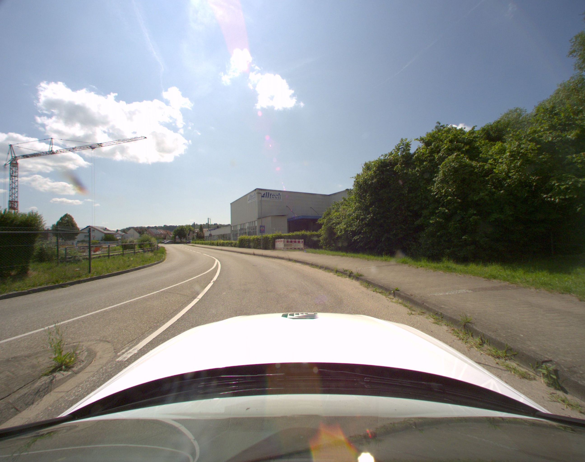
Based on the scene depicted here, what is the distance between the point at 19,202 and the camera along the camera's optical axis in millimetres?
64126

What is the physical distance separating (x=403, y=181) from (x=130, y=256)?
1923 cm

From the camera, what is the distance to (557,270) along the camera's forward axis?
6.42m

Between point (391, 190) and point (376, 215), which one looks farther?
point (376, 215)

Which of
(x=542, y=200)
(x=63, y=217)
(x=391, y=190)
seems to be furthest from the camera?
(x=63, y=217)

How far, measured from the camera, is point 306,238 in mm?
24521

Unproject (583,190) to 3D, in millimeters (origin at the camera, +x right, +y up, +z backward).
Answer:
(7994, 1072, -6109)

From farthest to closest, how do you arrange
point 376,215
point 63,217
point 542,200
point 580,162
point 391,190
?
point 63,217 > point 376,215 > point 391,190 > point 542,200 > point 580,162

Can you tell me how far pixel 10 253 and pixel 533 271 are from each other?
17972 mm

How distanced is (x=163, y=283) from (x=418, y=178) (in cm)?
1162

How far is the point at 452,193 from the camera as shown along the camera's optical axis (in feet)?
29.3

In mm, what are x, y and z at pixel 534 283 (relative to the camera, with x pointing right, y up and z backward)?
(5378, -1193, -4941)

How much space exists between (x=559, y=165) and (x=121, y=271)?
1771 cm

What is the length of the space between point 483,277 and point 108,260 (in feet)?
59.3

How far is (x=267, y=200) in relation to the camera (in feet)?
118

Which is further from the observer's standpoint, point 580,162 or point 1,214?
point 1,214

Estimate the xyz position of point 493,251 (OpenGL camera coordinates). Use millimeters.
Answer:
(8545, -936, -9496)

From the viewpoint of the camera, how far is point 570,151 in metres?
7.08

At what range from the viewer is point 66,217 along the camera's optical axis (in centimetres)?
7212

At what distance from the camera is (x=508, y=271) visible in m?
6.34

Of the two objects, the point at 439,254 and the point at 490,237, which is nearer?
the point at 490,237

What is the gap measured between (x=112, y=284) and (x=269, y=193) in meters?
29.4

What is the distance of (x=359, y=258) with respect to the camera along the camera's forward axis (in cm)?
1142
